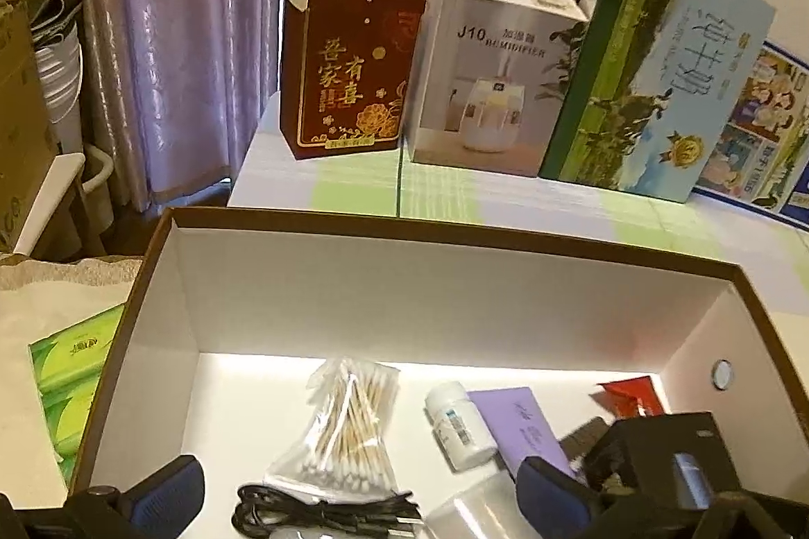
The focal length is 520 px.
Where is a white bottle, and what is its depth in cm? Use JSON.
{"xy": [461, 429], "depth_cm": 28.1}
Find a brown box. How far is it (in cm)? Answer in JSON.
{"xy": [348, 38], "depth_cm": 38.6}
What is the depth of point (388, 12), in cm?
37.6
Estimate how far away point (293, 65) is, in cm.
41.1
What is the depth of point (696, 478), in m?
0.23
